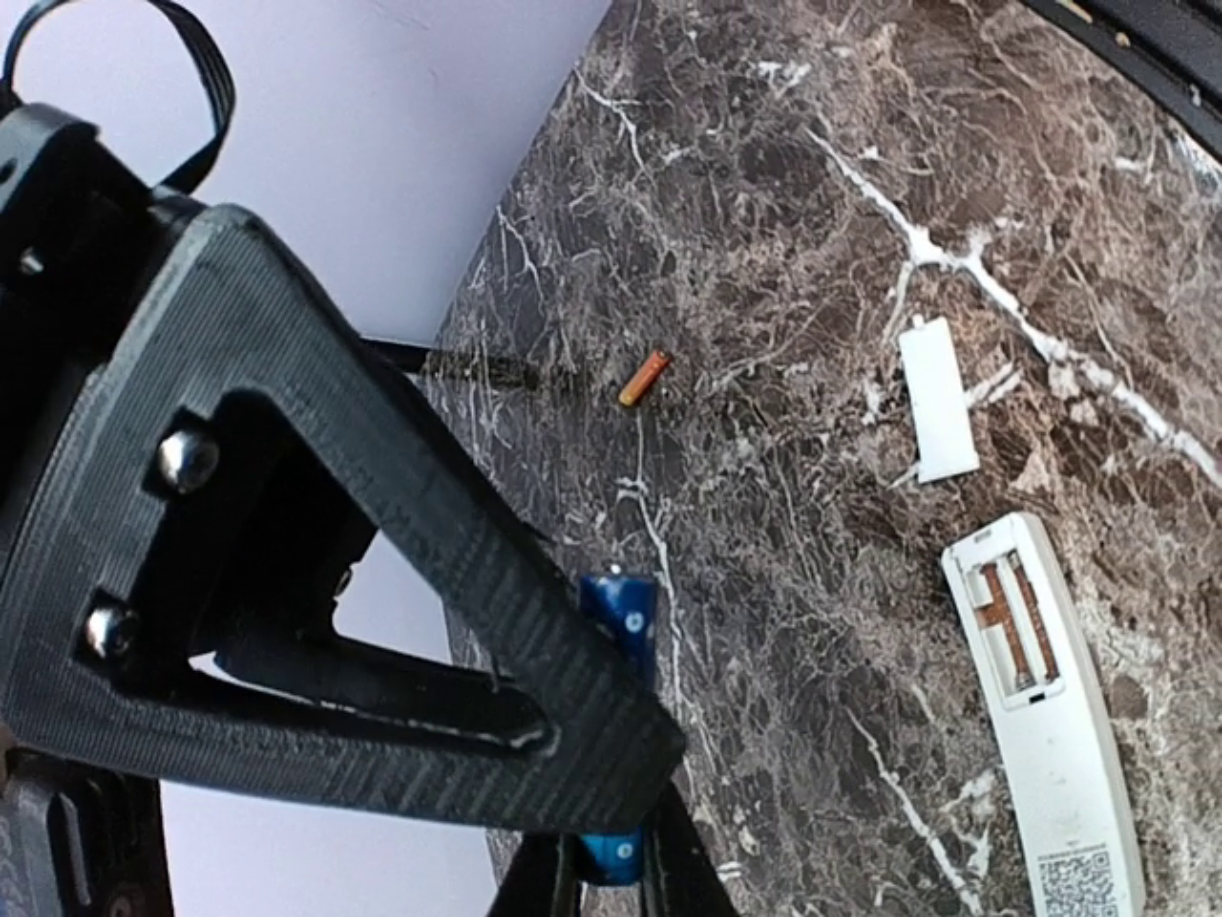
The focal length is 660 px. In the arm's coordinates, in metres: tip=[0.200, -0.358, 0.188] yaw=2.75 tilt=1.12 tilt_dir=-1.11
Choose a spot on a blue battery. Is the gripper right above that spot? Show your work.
Blue battery: pixel (621, 602)
Going straight down, the gripper lands at: (1021, 675)
Gap right in the image ≈ 0.021 m, after correcting for the viewing angle (in raw pixels, the point is left of the landing spot)
Gap up in the image ≈ 0.033 m
Image right, in the arm's axes = (cos(yaw), sin(yaw)) = (cos(2.75), sin(2.75)) = (-0.924, 0.382)
Image up, in the arm's axes = (-sin(yaw), cos(yaw)) = (-0.382, -0.924)
Move = gap right × image right + gap up × image up = 0.021 × (-0.924, 0.382) + 0.033 × (-0.382, -0.924) = (-0.032, -0.022) m
New position = tip + move = (0.200, -0.358) + (-0.032, -0.022) = (0.168, -0.380) m
Distance to move = √((-0.032)² + (-0.022)²) = 0.039 m
Lined up (within 0.02 m)? 0.039 ≥ 0.02, so no
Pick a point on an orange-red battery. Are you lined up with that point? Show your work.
Orange-red battery: pixel (659, 358)
Going straight down, the gripper lands at: (1021, 675)
Gap right in the image ≈ -0.197 m
Gap up in the image ≈ 0.172 m
Image right, in the arm's axes = (cos(yaw), sin(yaw)) = (cos(2.75), sin(2.75)) = (-0.924, 0.382)
Image up, in the arm's axes = (-sin(yaw), cos(yaw)) = (-0.382, -0.924)
Move = gap right × image right + gap up × image up = -0.197 × (-0.924, 0.382) + 0.172 × (-0.382, -0.924) = (0.116, -0.234) m
New position = tip + move = (0.200, -0.358) + (0.116, -0.234) = (0.316, -0.592) m
Distance to move = √(0.116² + (-0.234)²) = 0.261 m
Lined up (within 0.02 m)? 0.261 ≥ 0.02, so no
